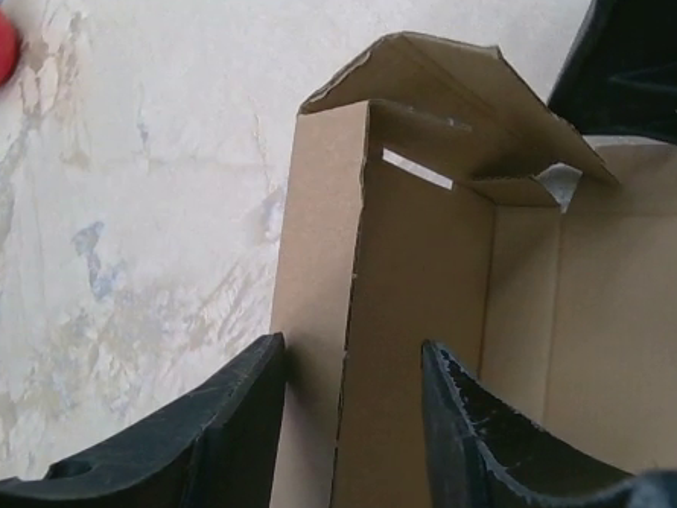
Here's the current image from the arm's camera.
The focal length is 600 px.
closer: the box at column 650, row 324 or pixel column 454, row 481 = Pixel column 454, row 481
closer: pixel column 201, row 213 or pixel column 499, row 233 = Pixel column 499, row 233
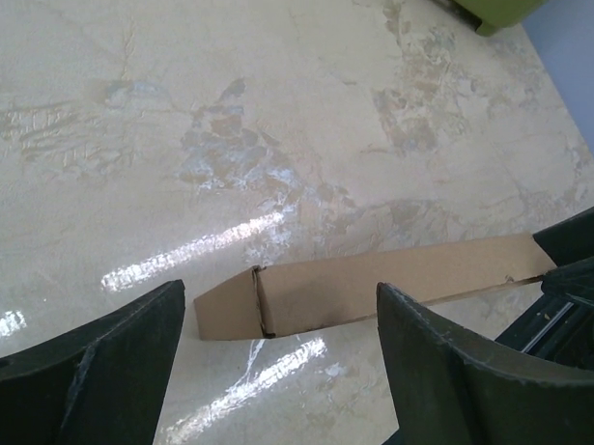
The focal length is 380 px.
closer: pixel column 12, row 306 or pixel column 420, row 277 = Pixel column 420, row 277
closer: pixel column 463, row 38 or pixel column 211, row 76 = Pixel column 211, row 76
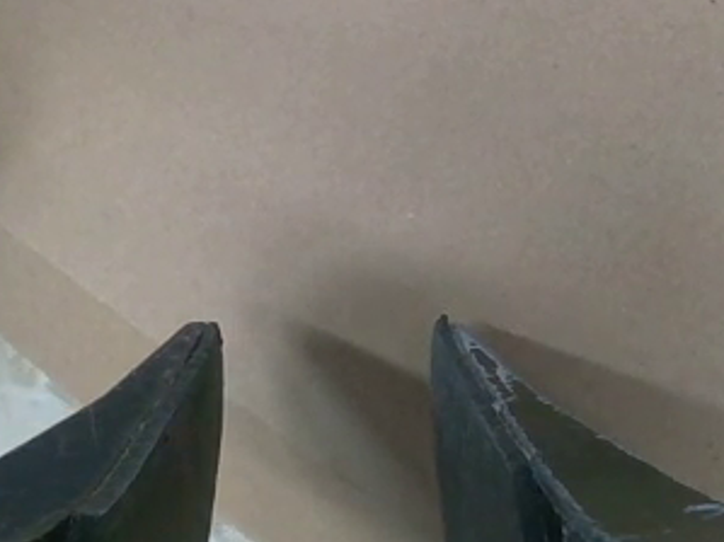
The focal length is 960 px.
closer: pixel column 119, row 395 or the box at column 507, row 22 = Pixel column 119, row 395
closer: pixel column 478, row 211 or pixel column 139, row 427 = Pixel column 139, row 427
